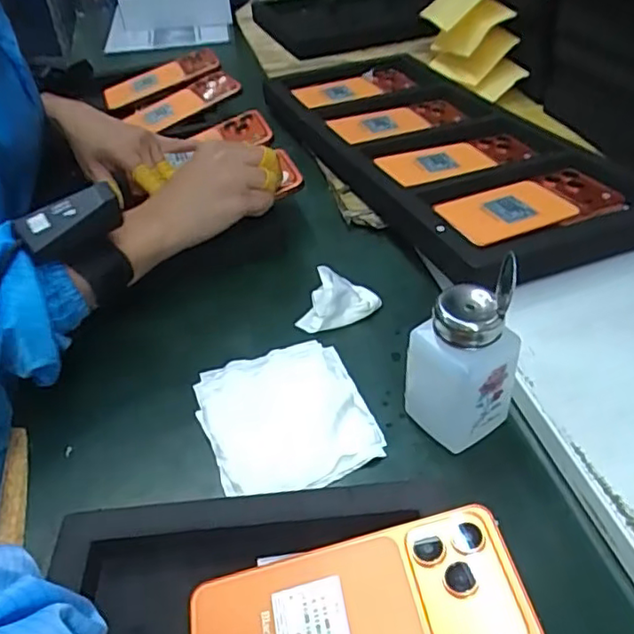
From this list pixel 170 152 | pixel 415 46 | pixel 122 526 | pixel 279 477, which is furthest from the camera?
pixel 415 46

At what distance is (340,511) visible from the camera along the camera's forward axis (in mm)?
333

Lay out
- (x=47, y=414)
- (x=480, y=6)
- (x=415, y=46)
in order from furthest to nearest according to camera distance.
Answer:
(x=415, y=46) → (x=480, y=6) → (x=47, y=414)

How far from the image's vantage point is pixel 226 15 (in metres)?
1.055

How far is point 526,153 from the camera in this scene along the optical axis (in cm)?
62.2

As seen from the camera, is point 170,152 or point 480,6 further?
point 480,6

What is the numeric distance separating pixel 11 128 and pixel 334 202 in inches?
11.93

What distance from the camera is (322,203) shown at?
0.631 metres

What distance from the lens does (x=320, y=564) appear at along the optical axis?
1.024 feet

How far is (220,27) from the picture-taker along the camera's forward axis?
1.070 metres

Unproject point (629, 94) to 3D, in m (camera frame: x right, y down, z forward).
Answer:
(0.330, -0.235, 0.634)

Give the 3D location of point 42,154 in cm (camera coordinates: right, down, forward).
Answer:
(-26.1, -15.4, 56.9)

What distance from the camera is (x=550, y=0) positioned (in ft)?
2.454

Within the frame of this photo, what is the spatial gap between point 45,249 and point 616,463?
38.7cm

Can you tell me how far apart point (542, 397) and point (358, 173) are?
32.2 cm

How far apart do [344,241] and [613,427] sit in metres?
0.301

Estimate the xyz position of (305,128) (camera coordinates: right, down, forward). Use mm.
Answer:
(-13, -225, 715)

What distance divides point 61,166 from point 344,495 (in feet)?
1.451

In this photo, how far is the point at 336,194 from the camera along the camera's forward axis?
2.098 ft

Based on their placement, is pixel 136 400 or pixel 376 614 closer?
pixel 376 614

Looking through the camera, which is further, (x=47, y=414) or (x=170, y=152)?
(x=170, y=152)

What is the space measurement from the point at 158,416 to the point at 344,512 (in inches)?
6.59

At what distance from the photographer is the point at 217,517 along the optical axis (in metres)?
0.336
